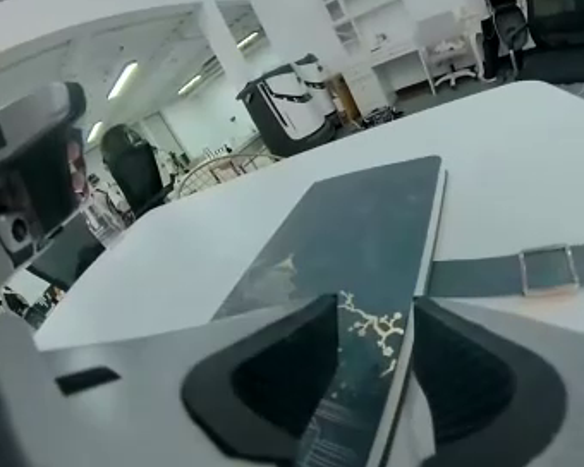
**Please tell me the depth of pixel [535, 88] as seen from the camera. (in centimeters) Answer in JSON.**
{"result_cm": 17.8}

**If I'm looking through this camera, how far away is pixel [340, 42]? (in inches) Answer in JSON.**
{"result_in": 110.3}

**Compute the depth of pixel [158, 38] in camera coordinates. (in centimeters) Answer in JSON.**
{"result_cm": 351.3}

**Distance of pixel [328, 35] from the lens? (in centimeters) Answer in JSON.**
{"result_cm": 284.9}

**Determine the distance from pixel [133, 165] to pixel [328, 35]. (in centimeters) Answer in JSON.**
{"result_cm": 299.7}

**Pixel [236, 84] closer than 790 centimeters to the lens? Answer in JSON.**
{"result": true}

